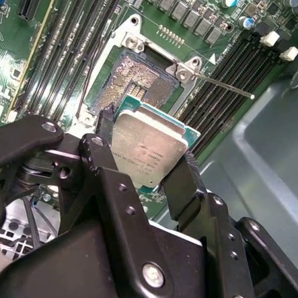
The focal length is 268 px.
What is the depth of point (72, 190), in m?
0.112
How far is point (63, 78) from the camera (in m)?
0.206
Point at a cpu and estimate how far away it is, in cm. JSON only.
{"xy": [144, 141], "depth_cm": 14.5}
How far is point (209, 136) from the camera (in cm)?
23.4
